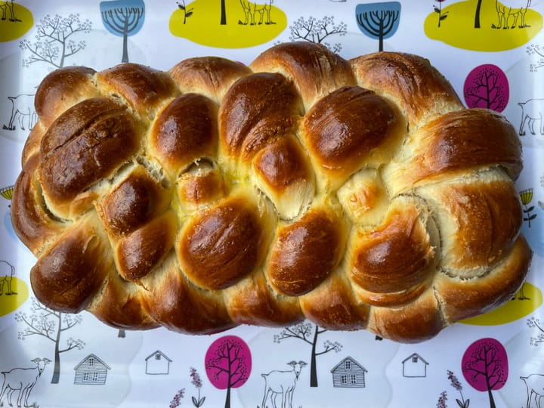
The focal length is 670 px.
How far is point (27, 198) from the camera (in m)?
0.477
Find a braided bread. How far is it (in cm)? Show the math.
Position in the image: (272, 193)
Endpoints: (15, 186), (517, 205)
Span in pixels = sqrt((517 - 15)**2 + (205 - 186)**2) = 502 px
Physical span ~ 34.0 cm
Distance from the camera = focal length * physical span / span in pixels = 670 * 34.0 / 502 = 45.4 cm
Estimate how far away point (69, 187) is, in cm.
45.3
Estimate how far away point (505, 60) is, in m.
0.556
